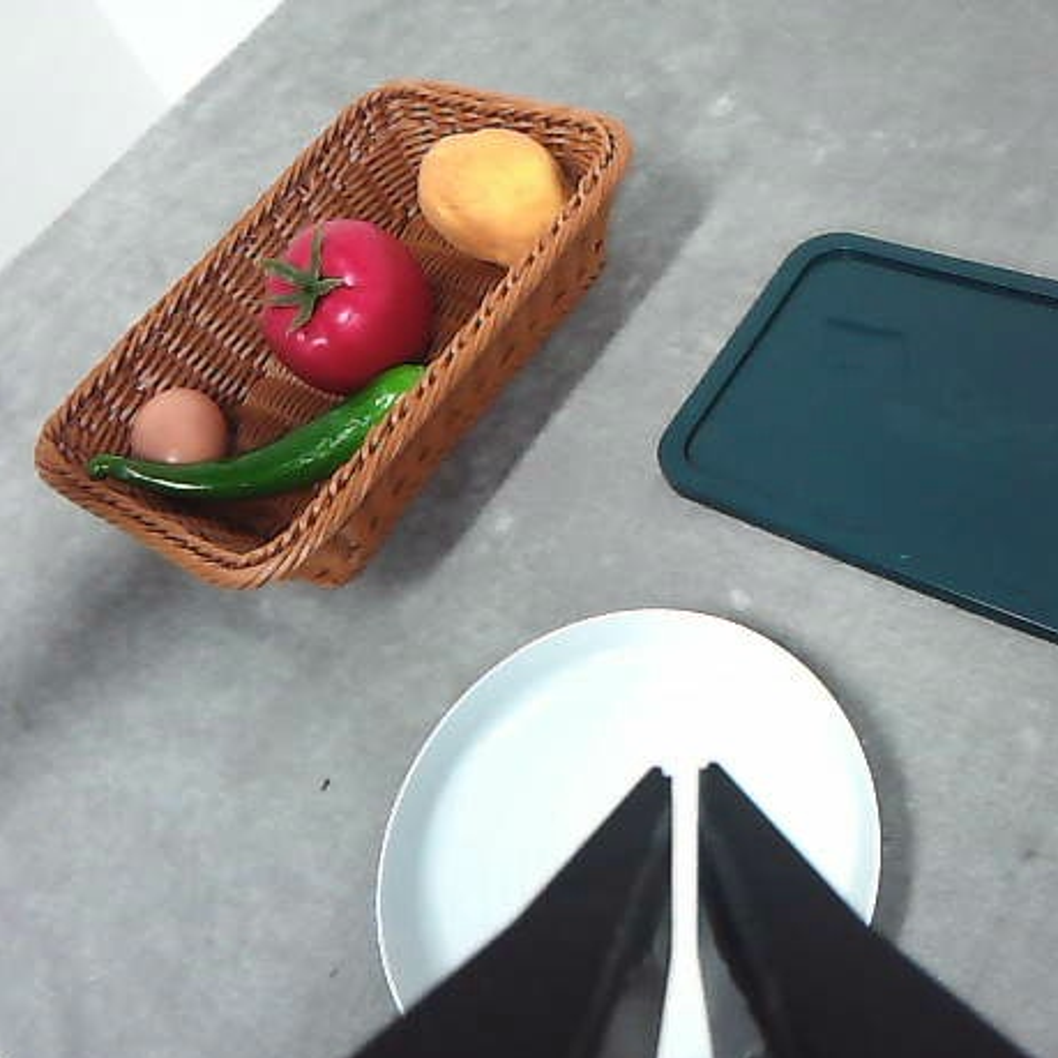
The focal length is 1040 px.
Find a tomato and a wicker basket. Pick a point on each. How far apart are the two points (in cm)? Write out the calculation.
Tomato: at (351, 307), depth ≈ 49.0 cm
Wicker basket: at (549, 243), depth ≈ 47.8 cm
Offset in the image plane ≈ 9.8 cm
Depth offset = 49.0 - 47.8 = 1.2 cm
Total distance = sqrt(offset in the image plane^2 + depth offset^2) = sqrt(9.8^2 + 1.2^2) = 9.9 cm
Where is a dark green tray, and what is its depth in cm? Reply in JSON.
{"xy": [1043, 462], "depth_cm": 42.3}
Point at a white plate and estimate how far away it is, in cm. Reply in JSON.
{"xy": [549, 787], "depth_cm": 40.1}
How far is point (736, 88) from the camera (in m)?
0.612
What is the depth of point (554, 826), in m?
0.393
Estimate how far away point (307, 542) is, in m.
0.424
